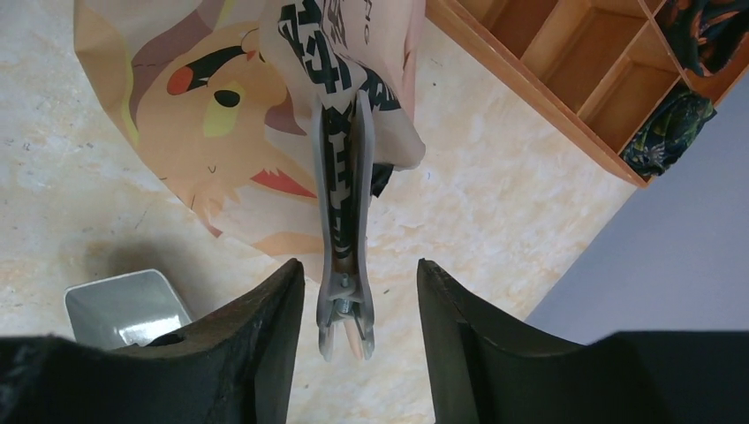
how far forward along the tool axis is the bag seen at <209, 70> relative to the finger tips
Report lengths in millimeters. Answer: 51mm.
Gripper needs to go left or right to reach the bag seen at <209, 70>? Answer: Left.
